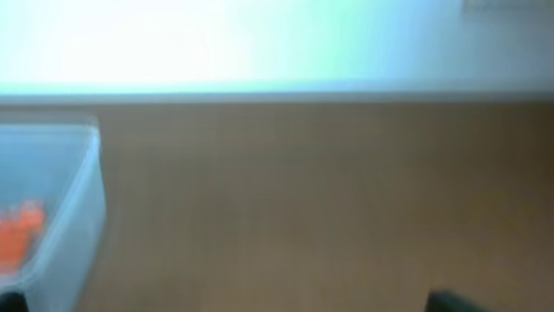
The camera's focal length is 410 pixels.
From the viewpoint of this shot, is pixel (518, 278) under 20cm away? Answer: No.
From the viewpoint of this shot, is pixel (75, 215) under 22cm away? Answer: No.
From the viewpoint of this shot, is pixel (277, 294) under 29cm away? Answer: No.
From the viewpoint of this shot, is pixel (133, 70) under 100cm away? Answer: Yes.
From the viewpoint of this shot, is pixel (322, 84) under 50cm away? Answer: No.
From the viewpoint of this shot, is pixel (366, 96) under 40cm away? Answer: No.
